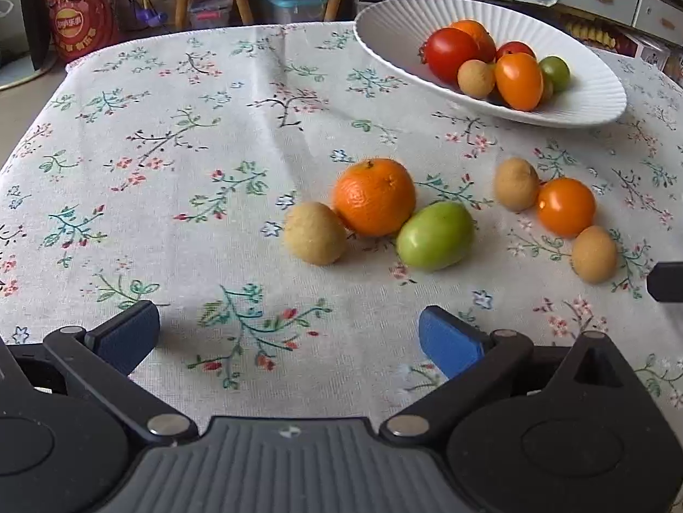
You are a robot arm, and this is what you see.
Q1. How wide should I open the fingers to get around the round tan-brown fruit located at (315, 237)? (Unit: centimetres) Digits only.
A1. 2.5

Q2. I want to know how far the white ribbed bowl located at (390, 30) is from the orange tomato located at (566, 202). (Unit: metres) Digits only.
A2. 0.192

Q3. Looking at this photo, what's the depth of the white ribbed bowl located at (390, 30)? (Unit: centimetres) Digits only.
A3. 28.8

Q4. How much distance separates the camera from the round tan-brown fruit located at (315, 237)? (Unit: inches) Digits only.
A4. 6.4

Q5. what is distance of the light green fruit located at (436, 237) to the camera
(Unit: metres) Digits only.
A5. 0.157

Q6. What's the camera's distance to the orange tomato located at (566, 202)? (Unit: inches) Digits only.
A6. 6.6

